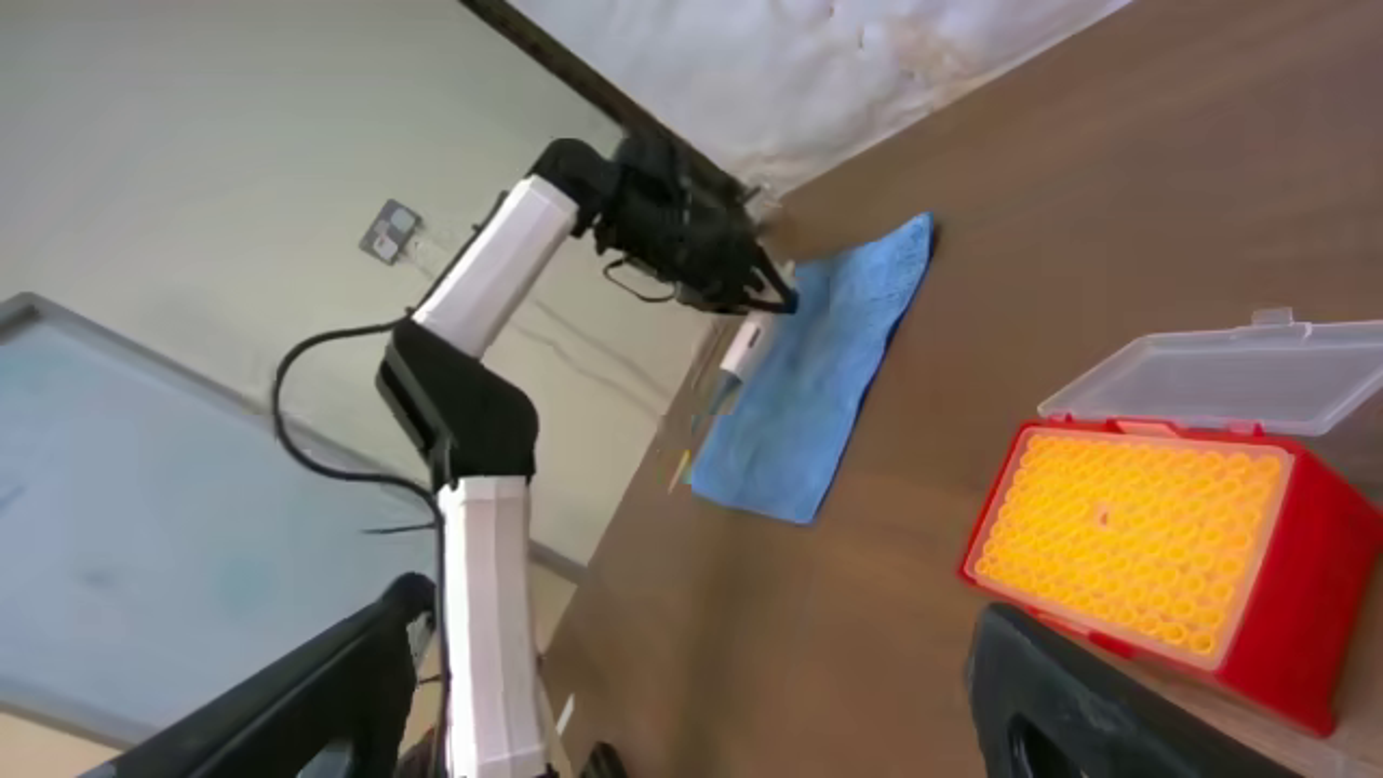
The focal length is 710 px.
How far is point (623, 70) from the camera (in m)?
1.024
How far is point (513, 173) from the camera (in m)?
1.857
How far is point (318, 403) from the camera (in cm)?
160.5
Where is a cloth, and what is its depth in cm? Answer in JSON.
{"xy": [770, 454], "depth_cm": 69.9}
